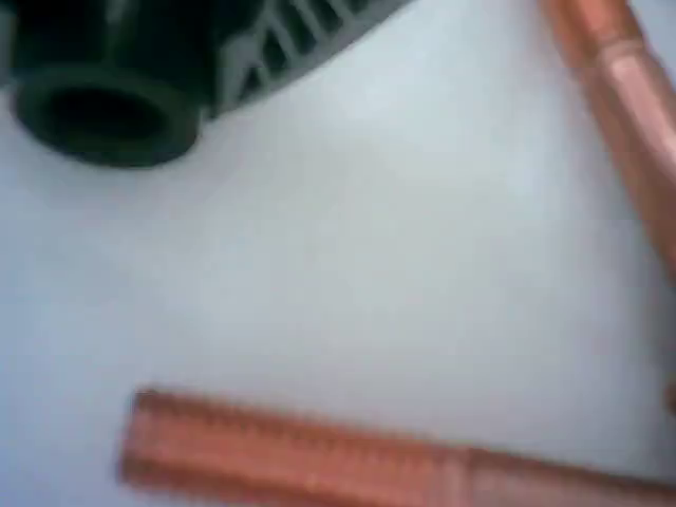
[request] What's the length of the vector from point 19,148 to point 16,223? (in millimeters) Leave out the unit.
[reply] 23
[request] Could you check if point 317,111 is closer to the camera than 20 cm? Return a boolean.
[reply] True
